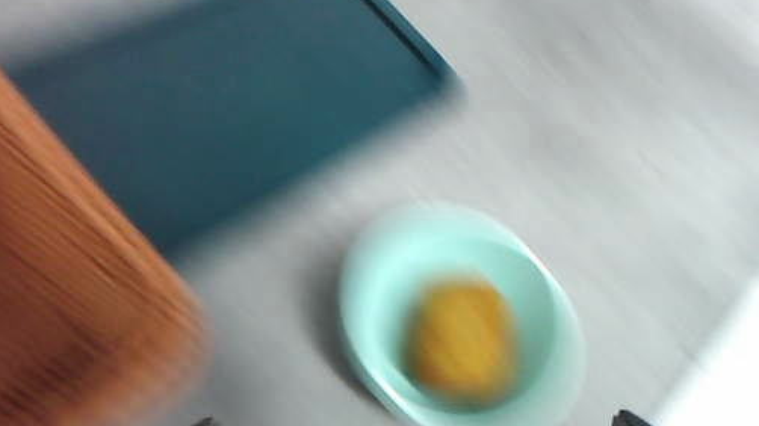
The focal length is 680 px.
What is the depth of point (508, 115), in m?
0.494
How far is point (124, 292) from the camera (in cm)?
29.9
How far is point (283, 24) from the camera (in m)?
0.454
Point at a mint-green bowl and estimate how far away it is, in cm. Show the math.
Location: (419, 245)
Edge pixels: (363, 235), (554, 425)
Apparent size = sqrt((554 - 363)**2 + (425 - 235)**2) = 269 px
Actual size ~ 15.8 cm
Depth = focal length * actual size / apparent size = 680 * 15.8 / 269 = 39.9 cm
